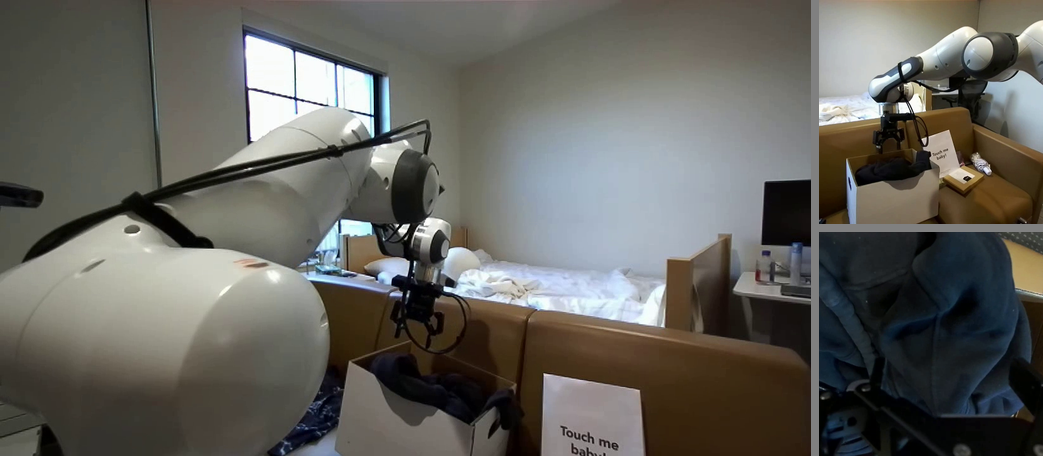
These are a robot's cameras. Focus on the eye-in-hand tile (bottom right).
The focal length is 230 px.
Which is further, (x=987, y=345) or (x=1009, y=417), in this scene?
(x=987, y=345)

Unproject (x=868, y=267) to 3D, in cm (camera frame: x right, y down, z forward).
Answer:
(-5.3, -6.6, 19.1)

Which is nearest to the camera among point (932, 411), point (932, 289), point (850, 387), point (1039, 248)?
point (932, 289)

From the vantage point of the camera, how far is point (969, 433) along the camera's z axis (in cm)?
8.8

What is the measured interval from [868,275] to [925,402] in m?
0.15

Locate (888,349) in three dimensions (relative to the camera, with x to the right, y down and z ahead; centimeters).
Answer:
(-4.7, 0.6, 24.5)

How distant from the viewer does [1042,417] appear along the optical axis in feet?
0.30

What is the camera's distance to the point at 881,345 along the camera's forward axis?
24.3 cm

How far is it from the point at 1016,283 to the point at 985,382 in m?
0.41

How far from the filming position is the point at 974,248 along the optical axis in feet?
0.55

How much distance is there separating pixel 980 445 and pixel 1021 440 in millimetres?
16

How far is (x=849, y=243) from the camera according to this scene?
0.18 m

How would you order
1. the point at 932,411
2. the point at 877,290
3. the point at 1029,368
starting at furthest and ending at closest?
the point at 932,411, the point at 877,290, the point at 1029,368

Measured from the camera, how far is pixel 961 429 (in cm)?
9.0

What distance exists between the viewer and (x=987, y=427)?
0.09 metres

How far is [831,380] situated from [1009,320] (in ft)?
0.77

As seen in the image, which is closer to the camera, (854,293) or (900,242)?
(900,242)

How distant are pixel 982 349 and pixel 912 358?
7.1 centimetres

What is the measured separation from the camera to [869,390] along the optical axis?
4.37 inches

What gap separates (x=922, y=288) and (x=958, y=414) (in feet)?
0.49

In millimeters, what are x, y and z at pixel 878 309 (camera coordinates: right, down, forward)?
(-52, -34, 220)

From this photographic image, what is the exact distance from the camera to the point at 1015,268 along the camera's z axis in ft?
1.89
